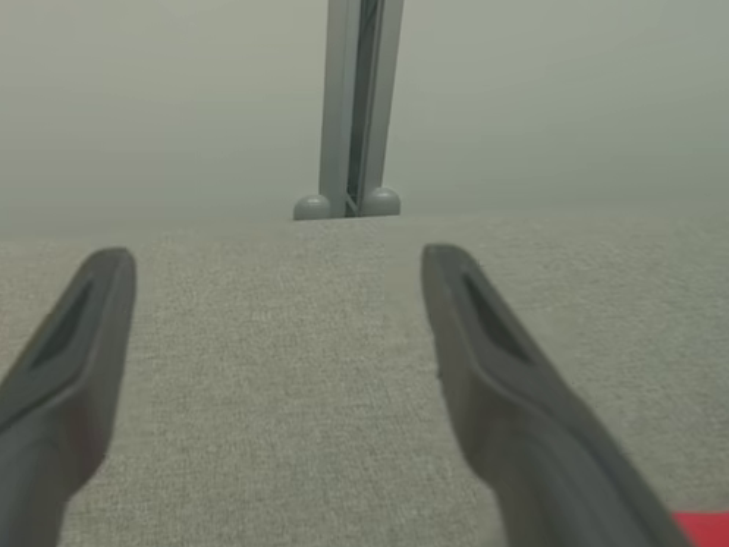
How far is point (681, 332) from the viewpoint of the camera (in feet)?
1.202

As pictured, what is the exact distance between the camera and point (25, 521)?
0.065m

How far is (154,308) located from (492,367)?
11.74 inches

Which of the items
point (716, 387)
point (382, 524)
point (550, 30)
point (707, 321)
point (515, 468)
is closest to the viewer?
point (515, 468)

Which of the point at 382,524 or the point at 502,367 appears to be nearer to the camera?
the point at 502,367

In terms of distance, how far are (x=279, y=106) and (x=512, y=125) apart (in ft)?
0.807

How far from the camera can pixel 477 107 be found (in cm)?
74.1

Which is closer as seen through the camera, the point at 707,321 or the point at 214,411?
the point at 214,411

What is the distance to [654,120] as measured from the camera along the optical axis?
0.786 m

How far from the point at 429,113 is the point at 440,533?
544 mm

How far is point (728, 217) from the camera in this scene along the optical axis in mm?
500

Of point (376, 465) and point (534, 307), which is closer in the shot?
point (376, 465)

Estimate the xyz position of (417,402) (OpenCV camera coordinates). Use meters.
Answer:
(0.021, 0.053, 0.307)

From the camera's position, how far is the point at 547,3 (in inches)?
27.18

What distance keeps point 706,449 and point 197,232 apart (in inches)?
11.58

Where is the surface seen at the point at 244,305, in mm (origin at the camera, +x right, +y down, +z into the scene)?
(-62, 16, 364)

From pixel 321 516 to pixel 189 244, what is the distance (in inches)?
8.61

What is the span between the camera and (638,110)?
2.540ft

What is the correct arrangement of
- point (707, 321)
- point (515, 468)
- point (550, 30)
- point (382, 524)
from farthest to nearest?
1. point (550, 30)
2. point (707, 321)
3. point (382, 524)
4. point (515, 468)

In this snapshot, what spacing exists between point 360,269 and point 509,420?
32.7 centimetres

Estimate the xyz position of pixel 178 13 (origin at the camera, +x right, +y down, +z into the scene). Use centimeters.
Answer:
(-16.7, -23.2, 61.6)

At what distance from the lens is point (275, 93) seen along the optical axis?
26.68 inches

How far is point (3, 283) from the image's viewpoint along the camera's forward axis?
14.79 inches
